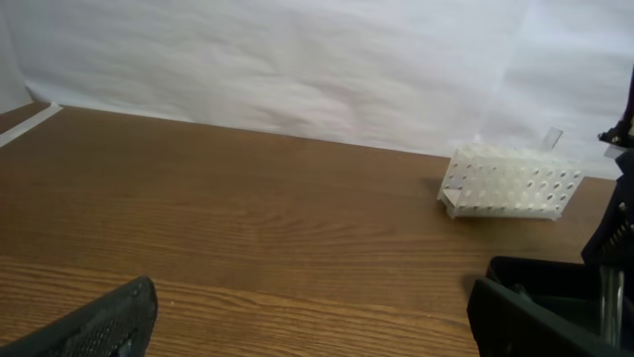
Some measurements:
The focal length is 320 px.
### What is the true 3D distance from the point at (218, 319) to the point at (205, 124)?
Approximately 44.9 cm.

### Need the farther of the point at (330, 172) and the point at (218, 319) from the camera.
The point at (330, 172).

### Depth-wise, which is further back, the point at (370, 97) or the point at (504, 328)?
The point at (370, 97).

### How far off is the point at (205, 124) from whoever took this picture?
Approximately 64.1 cm.

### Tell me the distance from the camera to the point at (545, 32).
Approximately 52.3 cm.

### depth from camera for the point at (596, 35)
Approximately 52.0 cm.

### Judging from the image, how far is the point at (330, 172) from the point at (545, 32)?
Approximately 42.2 cm.

